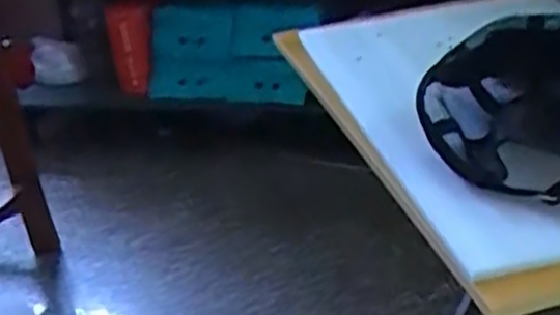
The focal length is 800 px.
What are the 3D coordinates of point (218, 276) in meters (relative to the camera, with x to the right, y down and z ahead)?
(-0.111, 0.213, 1.428)

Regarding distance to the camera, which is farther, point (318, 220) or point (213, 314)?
point (318, 220)

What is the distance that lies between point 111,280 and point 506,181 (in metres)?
1.023

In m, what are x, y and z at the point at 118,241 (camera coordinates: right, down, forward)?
(-0.306, 0.161, 1.521)

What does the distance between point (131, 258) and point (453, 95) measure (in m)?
0.986

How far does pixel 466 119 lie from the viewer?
2.096 feet

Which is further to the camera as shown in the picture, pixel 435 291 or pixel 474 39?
pixel 435 291

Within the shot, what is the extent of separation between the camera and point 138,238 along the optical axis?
1.545 m

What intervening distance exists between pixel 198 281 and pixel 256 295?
11.7cm

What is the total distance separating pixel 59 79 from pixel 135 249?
0.465 m

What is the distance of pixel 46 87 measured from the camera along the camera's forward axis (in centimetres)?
174.4

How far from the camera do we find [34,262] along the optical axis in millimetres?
1466

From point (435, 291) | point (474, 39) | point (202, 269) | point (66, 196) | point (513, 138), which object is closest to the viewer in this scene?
point (513, 138)

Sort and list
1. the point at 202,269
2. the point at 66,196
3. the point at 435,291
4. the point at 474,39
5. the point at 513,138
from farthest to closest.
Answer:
the point at 66,196 → the point at 202,269 → the point at 435,291 → the point at 474,39 → the point at 513,138

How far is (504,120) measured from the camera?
593 mm

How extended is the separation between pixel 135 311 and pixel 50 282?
0.175 meters

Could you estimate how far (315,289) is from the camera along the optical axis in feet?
4.527

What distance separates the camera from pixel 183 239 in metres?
1.526

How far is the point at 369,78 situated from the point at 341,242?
26.10 inches

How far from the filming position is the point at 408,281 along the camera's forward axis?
132.9 centimetres

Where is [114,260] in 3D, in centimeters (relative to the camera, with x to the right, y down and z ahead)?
(-30.8, 19.2, 149.2)

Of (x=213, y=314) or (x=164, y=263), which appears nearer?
(x=213, y=314)

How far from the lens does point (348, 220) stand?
146.3 cm
